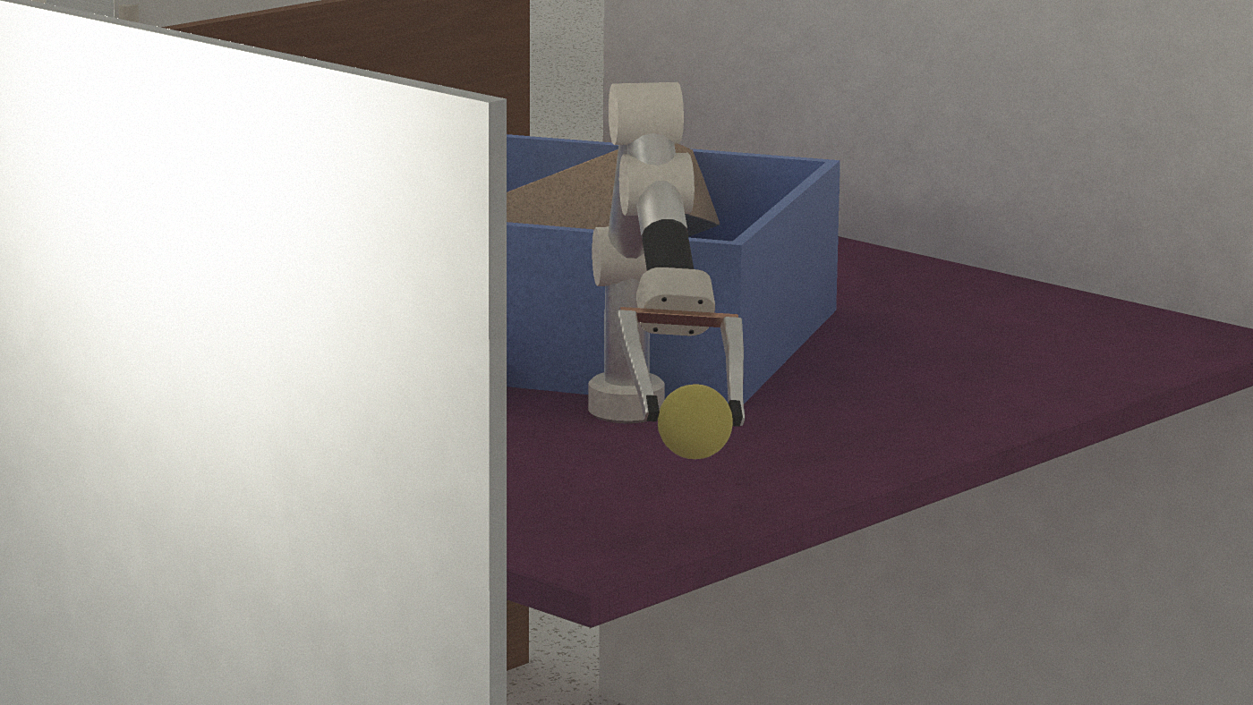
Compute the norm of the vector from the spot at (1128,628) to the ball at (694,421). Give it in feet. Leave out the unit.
3.6
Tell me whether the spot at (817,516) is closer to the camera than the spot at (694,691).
Yep
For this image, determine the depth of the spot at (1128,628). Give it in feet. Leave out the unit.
13.2
